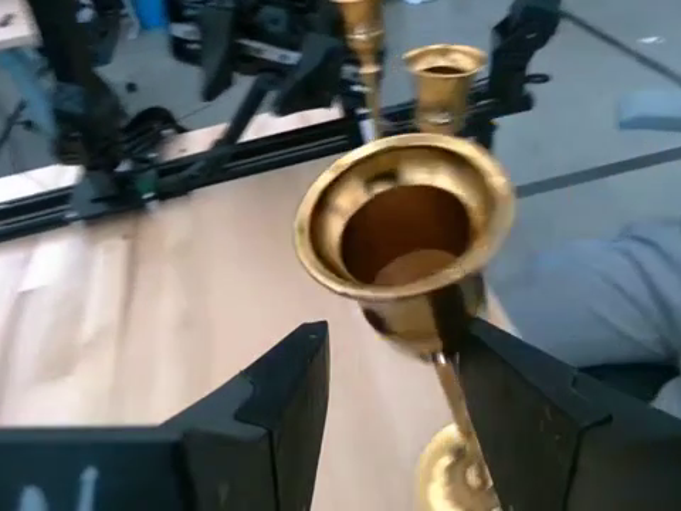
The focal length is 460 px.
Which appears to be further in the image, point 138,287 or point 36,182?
point 36,182

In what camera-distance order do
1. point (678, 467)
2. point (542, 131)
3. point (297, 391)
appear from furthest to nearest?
point (542, 131)
point (297, 391)
point (678, 467)

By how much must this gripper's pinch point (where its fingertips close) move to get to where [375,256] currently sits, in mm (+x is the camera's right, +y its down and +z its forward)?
(-5, -20, 12)

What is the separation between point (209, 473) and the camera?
40 mm

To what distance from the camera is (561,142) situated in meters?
2.057

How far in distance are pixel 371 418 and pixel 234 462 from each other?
1.251 ft

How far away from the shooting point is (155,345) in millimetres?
496

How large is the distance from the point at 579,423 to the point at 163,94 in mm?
3342

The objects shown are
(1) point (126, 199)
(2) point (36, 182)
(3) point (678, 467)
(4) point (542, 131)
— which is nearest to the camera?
(3) point (678, 467)

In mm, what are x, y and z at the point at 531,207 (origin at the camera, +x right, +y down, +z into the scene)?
(755, -188, 1788)

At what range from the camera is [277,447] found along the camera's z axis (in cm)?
6.1

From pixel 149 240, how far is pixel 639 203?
1.790 metres

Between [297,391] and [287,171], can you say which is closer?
[297,391]

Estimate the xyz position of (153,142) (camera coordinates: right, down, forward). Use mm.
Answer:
(-307, -186, 767)

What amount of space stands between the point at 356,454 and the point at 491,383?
0.332 metres

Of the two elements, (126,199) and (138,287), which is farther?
(126,199)

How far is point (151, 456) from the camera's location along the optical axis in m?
0.036

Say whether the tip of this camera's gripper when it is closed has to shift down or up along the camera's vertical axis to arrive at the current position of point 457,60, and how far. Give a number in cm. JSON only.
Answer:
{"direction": "up", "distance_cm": 9.9}

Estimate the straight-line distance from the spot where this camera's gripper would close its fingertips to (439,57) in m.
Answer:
0.133

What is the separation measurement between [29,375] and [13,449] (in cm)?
56.0

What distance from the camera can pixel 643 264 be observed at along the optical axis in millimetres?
655

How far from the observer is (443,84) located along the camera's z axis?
6.90 inches

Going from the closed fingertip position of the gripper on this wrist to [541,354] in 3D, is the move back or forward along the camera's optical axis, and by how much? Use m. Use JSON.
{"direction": "back", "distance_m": 0.027}

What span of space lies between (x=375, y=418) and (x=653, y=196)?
1.816m

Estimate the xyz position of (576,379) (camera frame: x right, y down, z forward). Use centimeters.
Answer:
(3.8, 2.0, 7.1)

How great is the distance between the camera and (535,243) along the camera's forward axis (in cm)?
165.6

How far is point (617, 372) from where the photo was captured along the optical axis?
62.7 centimetres
